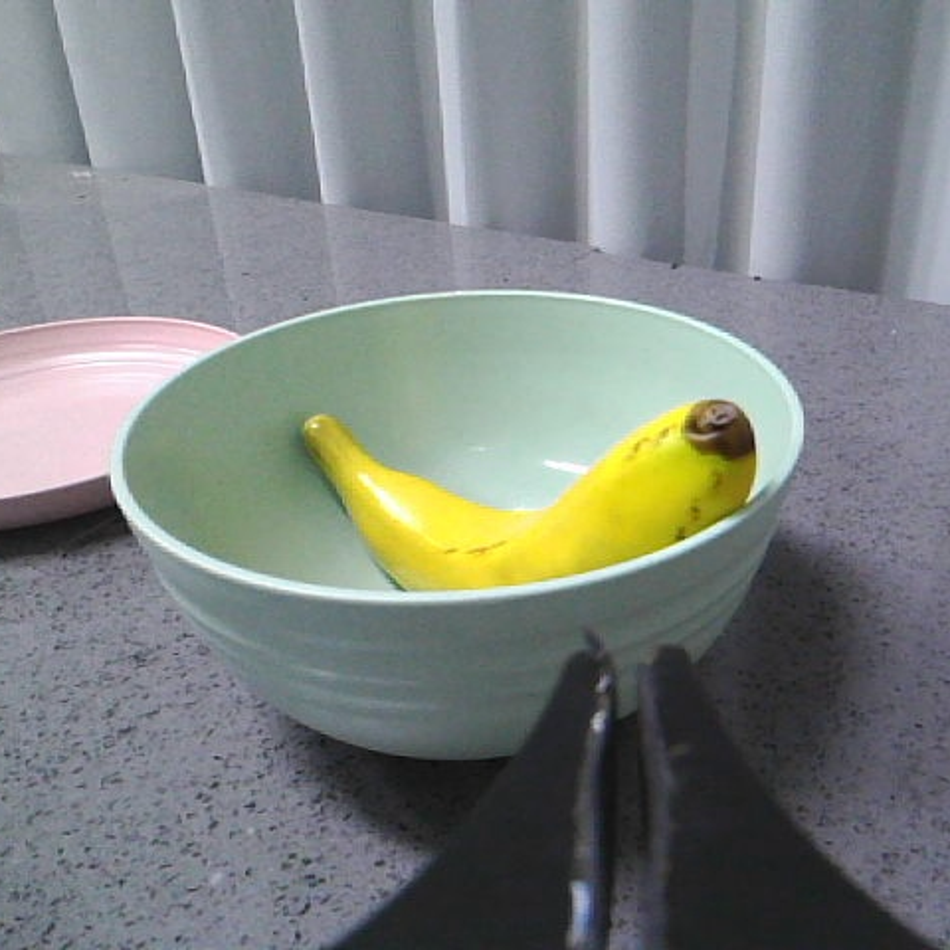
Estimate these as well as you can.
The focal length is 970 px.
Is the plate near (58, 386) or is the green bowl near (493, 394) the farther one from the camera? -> plate
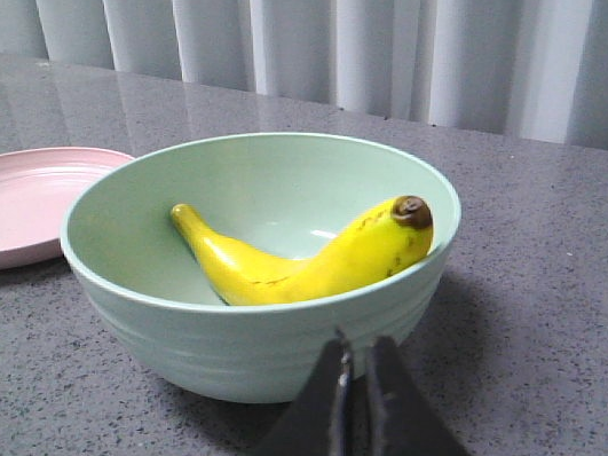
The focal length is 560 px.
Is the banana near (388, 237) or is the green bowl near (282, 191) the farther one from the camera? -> green bowl
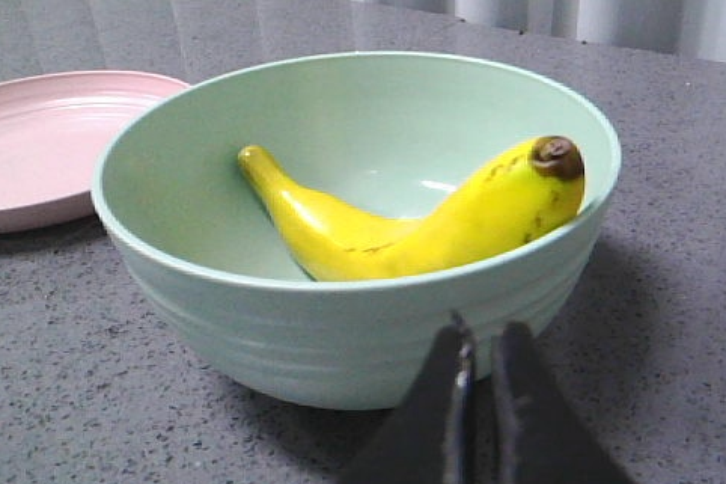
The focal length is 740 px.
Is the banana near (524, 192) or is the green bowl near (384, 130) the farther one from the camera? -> green bowl
